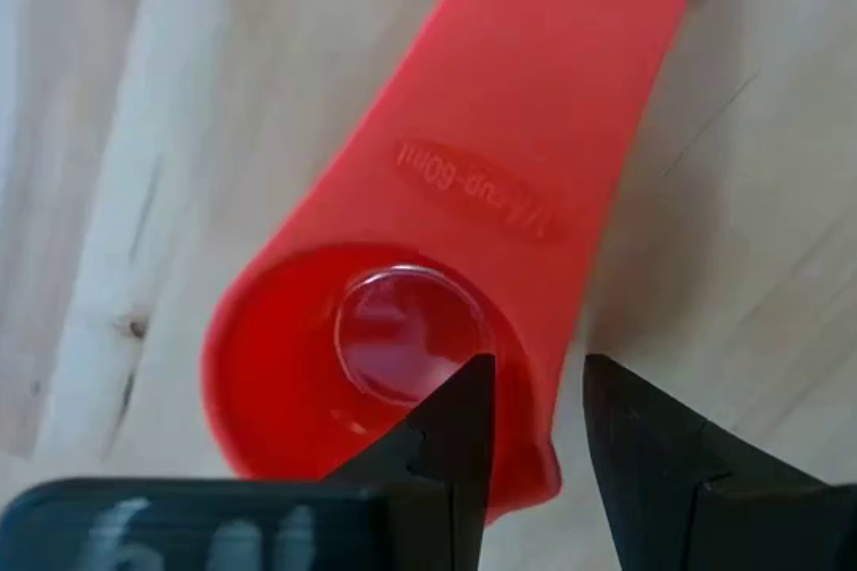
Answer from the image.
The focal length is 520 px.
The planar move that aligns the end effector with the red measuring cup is 0.4 cm to the left and 5.5 cm up.
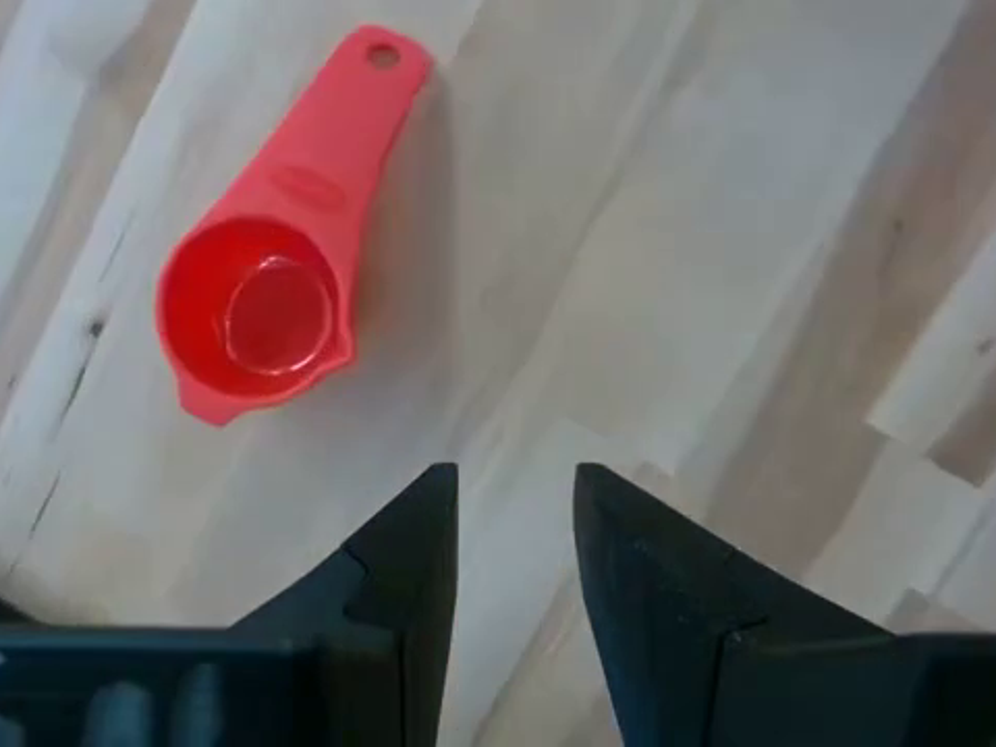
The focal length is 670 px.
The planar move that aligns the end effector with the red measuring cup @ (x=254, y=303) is 8.2 cm to the left and 0.1 cm up.
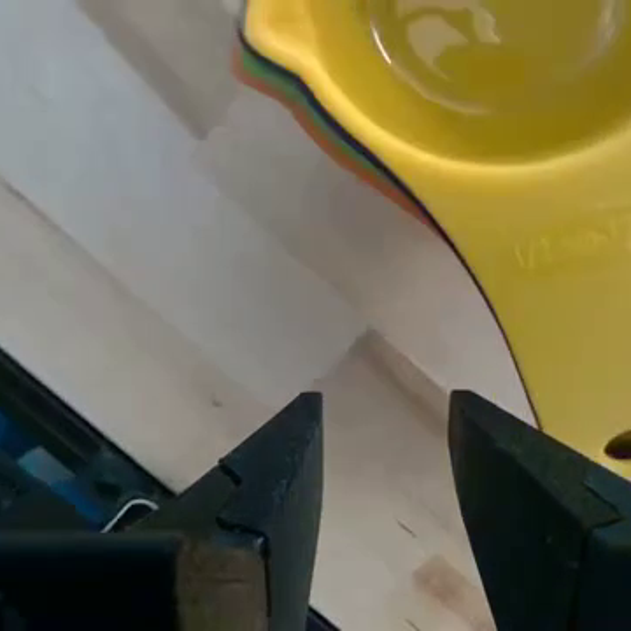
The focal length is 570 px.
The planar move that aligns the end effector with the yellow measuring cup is 1.7 cm to the right and 4.9 cm up.
